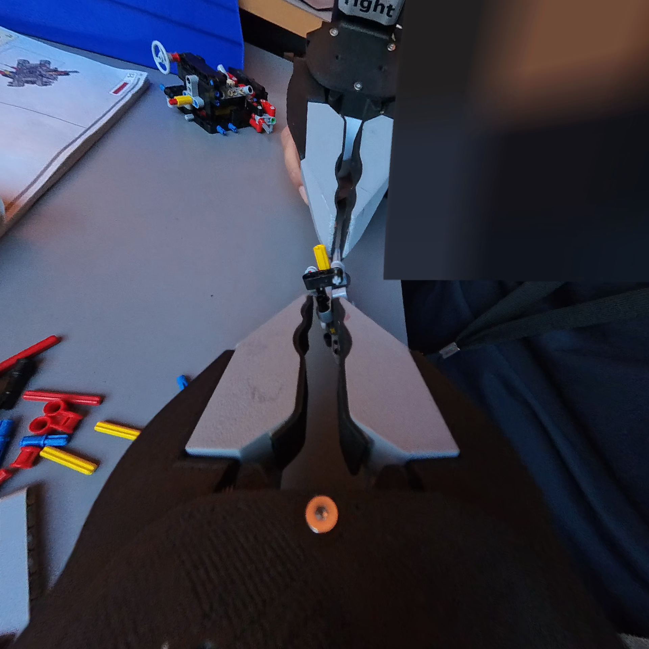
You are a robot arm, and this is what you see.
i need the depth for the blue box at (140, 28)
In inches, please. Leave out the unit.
11.9
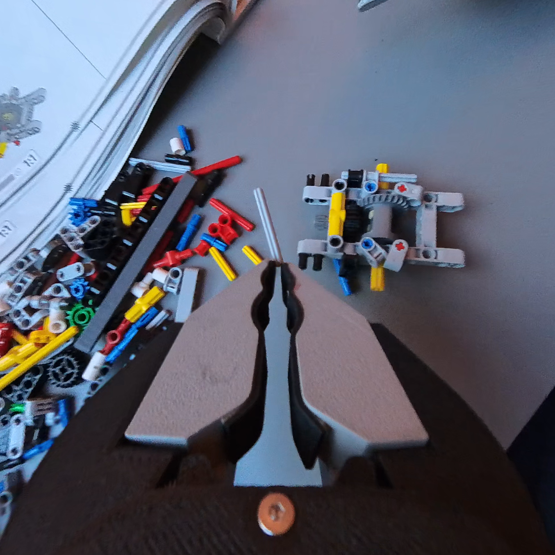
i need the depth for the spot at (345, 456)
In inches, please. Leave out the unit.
2.5
